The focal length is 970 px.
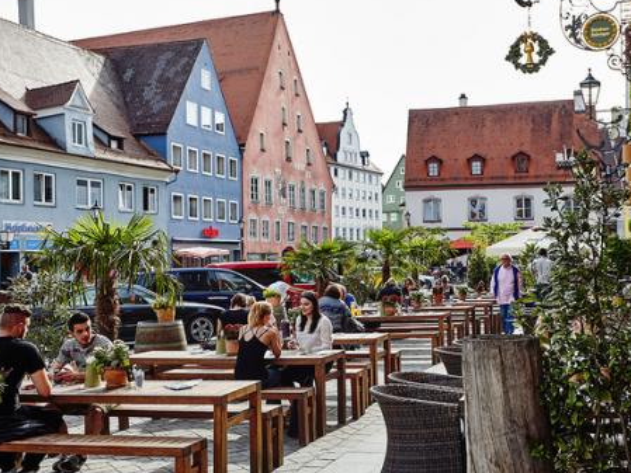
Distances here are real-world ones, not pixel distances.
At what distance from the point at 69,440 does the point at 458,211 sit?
202 feet

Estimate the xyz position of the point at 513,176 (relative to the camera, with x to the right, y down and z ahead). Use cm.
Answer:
(1378, -420, 6716)

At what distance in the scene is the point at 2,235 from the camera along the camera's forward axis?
3485 cm

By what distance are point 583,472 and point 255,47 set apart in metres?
57.6

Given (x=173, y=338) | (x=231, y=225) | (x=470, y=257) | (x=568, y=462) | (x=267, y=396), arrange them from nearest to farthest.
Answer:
1. (x=568, y=462)
2. (x=267, y=396)
3. (x=173, y=338)
4. (x=470, y=257)
5. (x=231, y=225)

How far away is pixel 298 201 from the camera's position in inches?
2541

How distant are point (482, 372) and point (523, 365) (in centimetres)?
22

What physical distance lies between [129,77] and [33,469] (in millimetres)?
44409

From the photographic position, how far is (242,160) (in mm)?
55393

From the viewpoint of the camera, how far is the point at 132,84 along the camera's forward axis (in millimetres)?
49794

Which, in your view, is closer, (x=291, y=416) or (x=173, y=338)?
(x=291, y=416)

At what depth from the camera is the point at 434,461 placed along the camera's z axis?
6483mm

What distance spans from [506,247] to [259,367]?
20.3 metres

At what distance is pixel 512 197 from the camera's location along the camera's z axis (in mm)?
67158

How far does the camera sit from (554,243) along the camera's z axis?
16.3ft

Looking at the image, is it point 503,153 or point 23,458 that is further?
point 503,153

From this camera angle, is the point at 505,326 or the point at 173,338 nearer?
the point at 173,338

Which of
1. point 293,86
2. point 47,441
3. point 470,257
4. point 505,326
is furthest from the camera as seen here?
point 293,86

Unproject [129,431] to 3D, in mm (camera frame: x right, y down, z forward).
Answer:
(-1969, 2073, 10314)

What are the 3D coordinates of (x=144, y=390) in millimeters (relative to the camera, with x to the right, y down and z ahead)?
(-1376, 1241, 7797)

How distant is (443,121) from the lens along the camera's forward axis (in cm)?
7017

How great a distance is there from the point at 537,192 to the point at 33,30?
36.6 metres

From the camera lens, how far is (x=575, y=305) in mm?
4764
